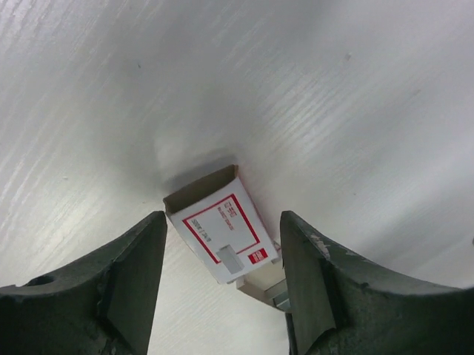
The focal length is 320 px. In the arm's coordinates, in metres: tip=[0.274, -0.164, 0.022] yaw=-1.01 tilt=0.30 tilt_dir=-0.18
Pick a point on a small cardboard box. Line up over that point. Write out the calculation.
Small cardboard box: pixel (209, 207)
Going straight down, the gripper lands at: (222, 218)
Gap right in the picture ~ -0.006 m
Gap up in the picture ~ 0.007 m
Picture right, in the arm's axes = (cos(yaw), sin(yaw)) = (cos(-1.01), sin(-1.01)) = (0.532, -0.847)
Picture up, in the arm's axes = (-sin(yaw), cos(yaw)) = (0.847, 0.532)
Move = gap right * picture right + gap up * picture up = -0.006 * (0.532, -0.847) + 0.007 * (0.847, 0.532) = (0.003, 0.009) m
Goal = tip + move = (0.274, -0.164) + (0.003, 0.009) = (0.277, -0.155) m
Length of the move = sqrt(0.003**2 + 0.009**2) = 0.009 m
Already lined up (within 0.02 m)? 0.009 < 0.02, so yes
